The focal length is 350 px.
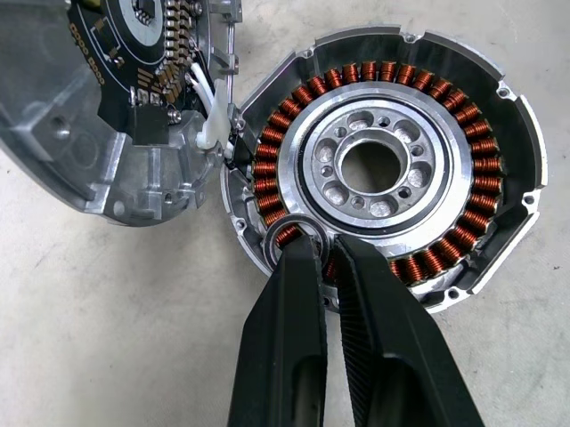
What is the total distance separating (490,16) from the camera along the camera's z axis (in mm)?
139

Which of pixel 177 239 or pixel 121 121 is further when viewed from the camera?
pixel 177 239

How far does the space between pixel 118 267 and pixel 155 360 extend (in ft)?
0.132

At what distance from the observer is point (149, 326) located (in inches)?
5.25

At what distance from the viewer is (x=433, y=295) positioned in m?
0.103

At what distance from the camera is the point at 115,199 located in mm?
66

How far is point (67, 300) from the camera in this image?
5.58 inches

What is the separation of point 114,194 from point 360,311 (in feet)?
0.168

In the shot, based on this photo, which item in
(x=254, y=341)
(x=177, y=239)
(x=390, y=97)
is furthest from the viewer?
(x=177, y=239)

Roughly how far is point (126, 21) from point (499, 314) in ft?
0.440

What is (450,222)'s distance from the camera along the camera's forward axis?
10.5 cm

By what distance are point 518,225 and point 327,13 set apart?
11.9 cm

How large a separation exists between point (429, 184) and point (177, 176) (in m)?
0.073

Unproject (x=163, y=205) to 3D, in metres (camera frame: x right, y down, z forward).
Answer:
(-0.027, -0.003, 0.079)

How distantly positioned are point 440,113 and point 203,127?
7.5cm

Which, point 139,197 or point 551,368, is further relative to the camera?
point 551,368

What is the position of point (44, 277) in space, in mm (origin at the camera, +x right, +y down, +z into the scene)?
(-101, 26, 146)

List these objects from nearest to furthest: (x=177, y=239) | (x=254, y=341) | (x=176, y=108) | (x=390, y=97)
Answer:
(x=254, y=341), (x=176, y=108), (x=390, y=97), (x=177, y=239)

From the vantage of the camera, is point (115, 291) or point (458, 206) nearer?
point (458, 206)

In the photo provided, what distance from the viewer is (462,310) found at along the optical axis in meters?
0.115

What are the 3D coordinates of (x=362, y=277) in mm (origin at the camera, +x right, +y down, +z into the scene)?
(16, 12, 72)

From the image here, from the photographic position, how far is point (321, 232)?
0.107 metres

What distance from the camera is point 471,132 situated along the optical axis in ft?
0.365
